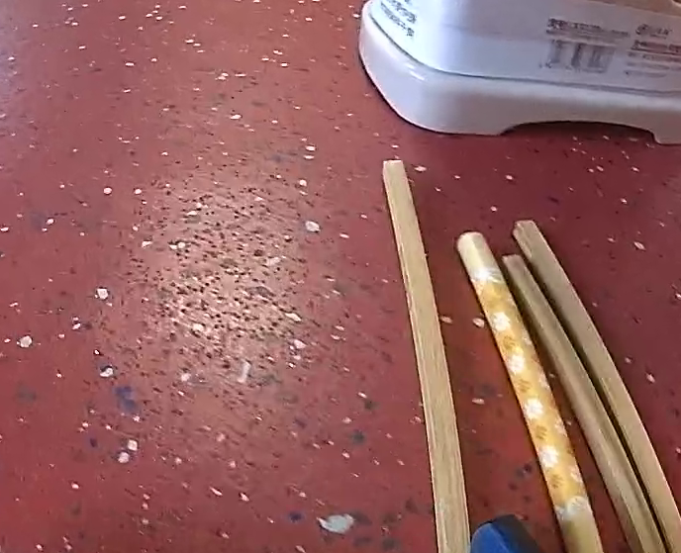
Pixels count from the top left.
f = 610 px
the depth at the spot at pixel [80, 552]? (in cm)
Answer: about 10.8 centimetres
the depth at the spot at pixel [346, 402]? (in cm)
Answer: about 13.9 centimetres
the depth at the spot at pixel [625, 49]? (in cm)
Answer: about 19.6 centimetres
